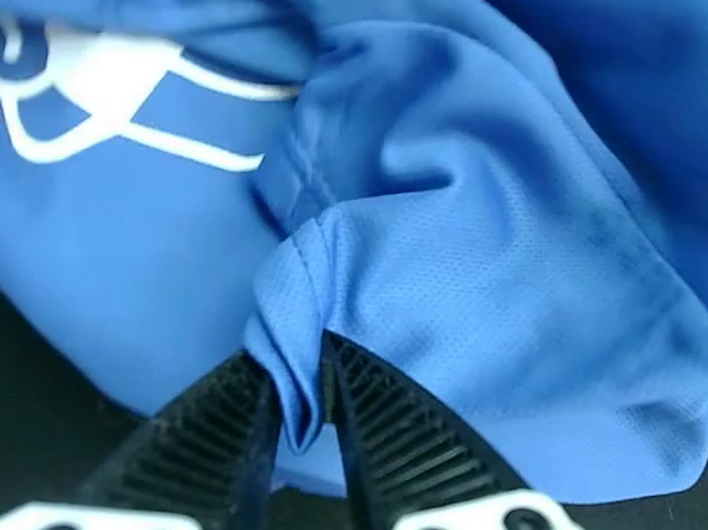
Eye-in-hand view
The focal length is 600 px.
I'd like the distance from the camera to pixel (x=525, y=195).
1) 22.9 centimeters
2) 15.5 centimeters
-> 2
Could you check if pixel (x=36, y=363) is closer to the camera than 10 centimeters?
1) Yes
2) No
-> 2
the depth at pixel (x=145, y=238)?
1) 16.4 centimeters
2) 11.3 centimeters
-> 1
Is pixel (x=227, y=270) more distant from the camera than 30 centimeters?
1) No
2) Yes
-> 1
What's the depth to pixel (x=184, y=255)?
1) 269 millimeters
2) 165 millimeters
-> 2
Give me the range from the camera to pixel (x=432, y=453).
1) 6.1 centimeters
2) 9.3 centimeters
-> 2
